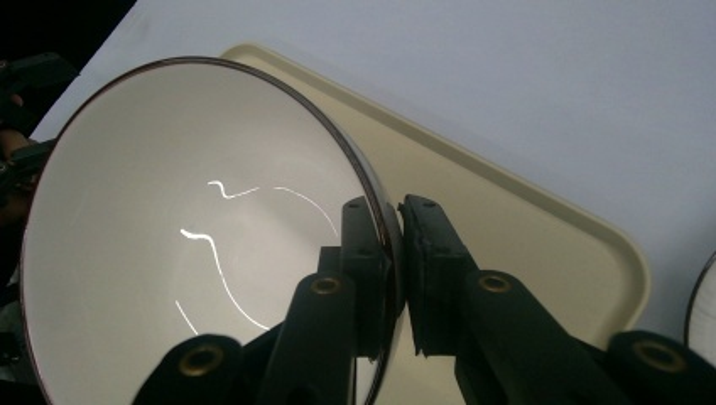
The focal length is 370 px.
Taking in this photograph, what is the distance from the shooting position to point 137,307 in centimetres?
15.5

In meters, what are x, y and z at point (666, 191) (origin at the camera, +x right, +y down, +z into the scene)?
(0.188, -0.007, 0.222)

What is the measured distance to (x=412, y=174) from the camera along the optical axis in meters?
0.272

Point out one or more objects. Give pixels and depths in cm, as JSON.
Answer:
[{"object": "bowl", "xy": [169, 253], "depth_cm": 15.7}]

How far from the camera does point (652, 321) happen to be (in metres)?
0.209

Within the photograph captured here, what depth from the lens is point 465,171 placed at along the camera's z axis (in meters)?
0.259

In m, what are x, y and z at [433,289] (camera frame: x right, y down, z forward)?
(0.015, 0.018, 0.075)

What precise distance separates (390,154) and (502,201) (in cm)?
8.8

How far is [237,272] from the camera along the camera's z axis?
0.151 metres

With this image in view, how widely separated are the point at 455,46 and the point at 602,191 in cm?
15.3

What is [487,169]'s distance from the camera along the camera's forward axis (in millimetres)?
247

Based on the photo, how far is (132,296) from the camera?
0.154 meters

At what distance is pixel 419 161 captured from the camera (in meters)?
0.272

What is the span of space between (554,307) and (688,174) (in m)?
0.115

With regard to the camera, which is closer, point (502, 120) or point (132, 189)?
point (132, 189)

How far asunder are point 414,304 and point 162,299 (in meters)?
0.128

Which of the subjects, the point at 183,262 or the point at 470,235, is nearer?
the point at 183,262
